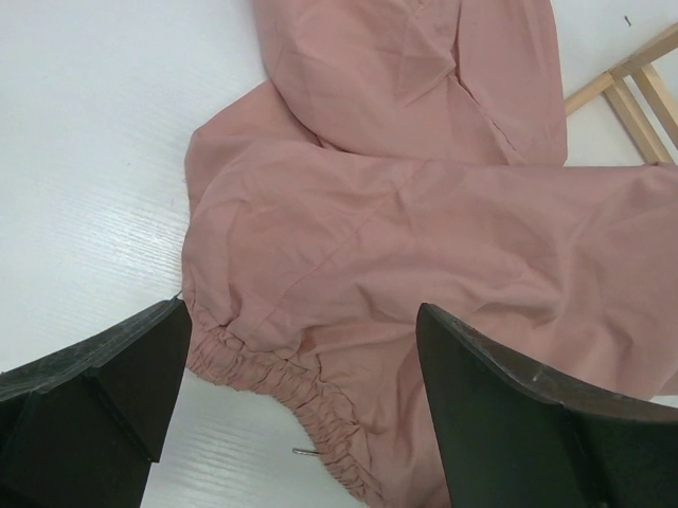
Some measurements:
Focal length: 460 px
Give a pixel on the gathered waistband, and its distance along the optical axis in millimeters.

(283, 376), 305 mm

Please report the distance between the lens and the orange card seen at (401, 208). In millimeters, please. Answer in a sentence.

I can't spot any orange card.

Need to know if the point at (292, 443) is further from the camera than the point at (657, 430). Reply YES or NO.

YES

